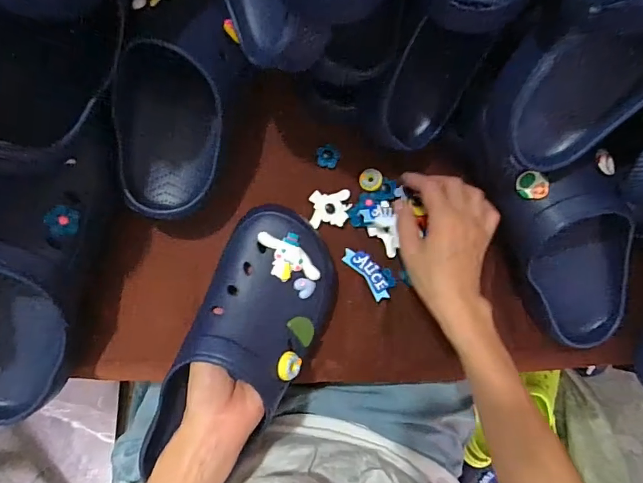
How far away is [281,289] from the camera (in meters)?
0.388

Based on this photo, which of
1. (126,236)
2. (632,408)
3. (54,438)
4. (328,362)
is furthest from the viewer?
(632,408)

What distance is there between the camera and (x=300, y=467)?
1.425 feet

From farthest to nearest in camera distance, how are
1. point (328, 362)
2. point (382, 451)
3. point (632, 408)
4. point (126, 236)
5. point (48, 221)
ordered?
point (632, 408)
point (382, 451)
point (328, 362)
point (126, 236)
point (48, 221)

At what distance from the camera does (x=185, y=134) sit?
0.410m

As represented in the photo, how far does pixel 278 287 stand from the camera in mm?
388

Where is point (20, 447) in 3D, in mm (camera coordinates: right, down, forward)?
(-677, 464, 995)

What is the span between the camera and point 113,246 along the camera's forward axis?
1.314ft

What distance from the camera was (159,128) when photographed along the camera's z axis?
396 mm

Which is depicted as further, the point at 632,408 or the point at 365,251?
the point at 632,408

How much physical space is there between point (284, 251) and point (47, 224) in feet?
0.612

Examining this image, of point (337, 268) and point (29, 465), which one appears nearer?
point (337, 268)

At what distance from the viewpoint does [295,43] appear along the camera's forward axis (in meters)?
0.326

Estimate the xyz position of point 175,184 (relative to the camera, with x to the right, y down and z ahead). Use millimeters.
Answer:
(-136, -53, 412)

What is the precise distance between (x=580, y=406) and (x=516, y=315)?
68.8 centimetres

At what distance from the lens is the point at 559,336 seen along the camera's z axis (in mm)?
458

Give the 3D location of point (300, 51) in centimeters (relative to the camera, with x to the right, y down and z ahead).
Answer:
(-1.6, -14.2, 33.1)

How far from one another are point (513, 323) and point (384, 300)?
15.6 centimetres

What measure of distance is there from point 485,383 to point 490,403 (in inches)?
0.82

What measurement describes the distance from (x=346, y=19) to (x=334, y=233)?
0.683 feet

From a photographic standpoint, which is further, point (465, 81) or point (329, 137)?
point (329, 137)

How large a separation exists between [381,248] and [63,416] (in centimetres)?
91.8

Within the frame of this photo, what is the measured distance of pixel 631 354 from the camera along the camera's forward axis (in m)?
0.490
